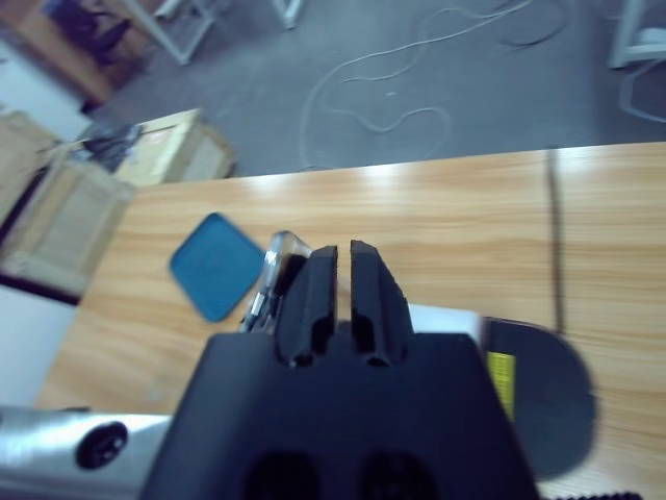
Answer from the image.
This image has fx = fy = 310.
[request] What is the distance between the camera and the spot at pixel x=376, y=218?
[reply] Around 530 millimetres.
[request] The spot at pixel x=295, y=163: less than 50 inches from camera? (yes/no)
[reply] no
